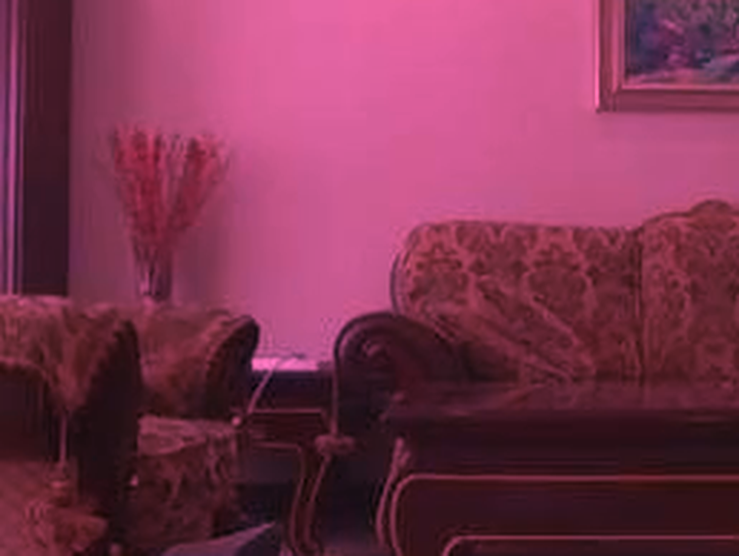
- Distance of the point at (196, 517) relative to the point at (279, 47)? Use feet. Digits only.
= 7.3
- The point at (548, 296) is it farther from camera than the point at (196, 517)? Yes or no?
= Yes
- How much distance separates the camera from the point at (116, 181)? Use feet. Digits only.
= 12.6
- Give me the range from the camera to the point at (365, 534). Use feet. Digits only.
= 10.1
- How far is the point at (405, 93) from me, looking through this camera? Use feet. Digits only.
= 12.4
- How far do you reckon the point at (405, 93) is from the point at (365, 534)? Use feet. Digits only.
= 4.9
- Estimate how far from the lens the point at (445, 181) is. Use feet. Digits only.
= 12.3
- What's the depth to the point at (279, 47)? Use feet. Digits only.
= 12.5
